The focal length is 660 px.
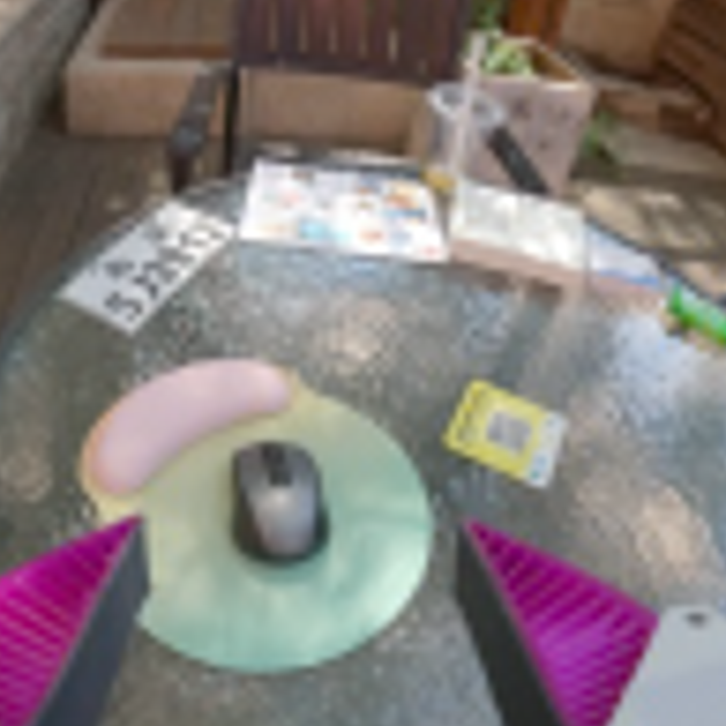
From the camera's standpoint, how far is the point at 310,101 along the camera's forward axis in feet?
7.223

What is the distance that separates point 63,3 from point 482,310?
2.501m

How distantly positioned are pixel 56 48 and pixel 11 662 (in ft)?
9.019

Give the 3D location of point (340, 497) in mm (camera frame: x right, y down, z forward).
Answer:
(-14, 94, 452)

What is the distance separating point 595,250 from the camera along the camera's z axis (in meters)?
0.704

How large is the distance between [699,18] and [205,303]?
3.702m

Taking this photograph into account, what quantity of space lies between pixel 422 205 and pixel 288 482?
0.425 m

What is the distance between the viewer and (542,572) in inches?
4.93

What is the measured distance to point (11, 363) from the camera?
0.475 m

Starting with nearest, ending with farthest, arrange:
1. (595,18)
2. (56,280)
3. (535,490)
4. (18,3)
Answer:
(535,490) → (56,280) → (18,3) → (595,18)

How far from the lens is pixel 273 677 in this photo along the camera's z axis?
1.178ft

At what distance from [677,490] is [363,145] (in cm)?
208.1

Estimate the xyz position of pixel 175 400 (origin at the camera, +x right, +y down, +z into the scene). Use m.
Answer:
(-0.133, 0.028, 0.456)

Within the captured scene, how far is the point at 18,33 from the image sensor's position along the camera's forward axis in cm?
175.3

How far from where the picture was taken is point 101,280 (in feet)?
1.830

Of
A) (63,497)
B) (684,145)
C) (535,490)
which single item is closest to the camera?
(63,497)

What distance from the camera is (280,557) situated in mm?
391

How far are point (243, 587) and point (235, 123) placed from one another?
1.119m

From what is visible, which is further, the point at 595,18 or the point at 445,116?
the point at 595,18

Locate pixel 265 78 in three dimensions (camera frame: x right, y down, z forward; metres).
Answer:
(-0.329, -0.990, 2.121)

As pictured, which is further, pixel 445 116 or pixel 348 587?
pixel 445 116

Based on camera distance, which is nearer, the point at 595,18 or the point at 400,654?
the point at 400,654

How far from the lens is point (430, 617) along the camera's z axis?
0.405 meters
